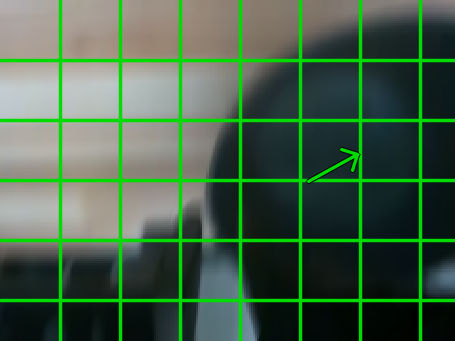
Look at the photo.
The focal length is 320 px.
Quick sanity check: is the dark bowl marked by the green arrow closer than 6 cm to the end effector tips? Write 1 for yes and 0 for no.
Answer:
0
